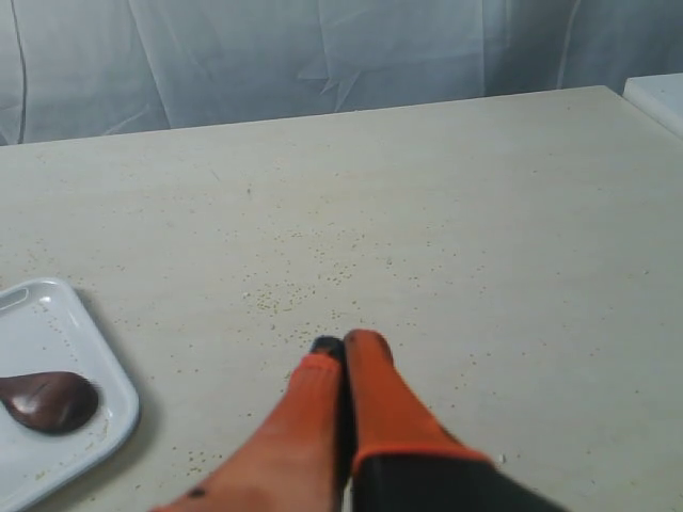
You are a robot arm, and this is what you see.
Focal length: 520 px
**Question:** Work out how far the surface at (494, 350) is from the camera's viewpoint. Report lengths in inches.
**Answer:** 13.3 inches.

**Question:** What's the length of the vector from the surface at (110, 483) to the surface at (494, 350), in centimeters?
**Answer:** 23.7 centimeters.

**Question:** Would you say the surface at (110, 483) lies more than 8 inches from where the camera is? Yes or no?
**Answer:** Yes.

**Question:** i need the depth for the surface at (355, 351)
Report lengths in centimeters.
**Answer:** 10.6 centimeters.

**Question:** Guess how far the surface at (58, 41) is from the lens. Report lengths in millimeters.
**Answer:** 716 millimeters.

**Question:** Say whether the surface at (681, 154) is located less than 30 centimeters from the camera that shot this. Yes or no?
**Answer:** No.

